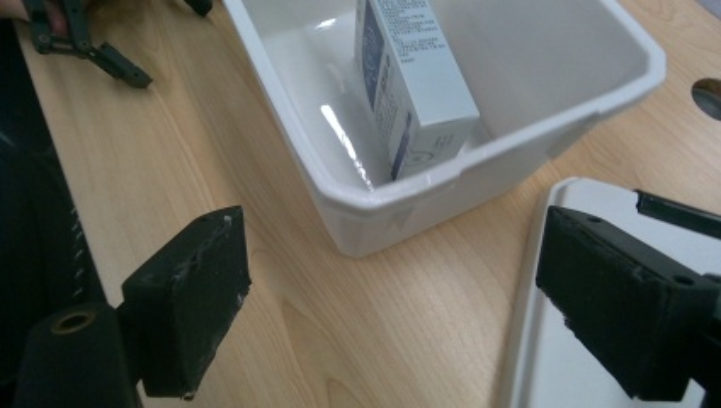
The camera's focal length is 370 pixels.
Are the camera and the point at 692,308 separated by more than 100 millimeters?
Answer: no
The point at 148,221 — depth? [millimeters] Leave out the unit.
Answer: 267
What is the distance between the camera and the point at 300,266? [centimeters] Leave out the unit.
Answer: 25.9
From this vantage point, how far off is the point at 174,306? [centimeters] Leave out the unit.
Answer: 6.4
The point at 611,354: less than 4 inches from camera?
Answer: yes
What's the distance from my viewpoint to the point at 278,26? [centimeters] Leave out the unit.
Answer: 33.6
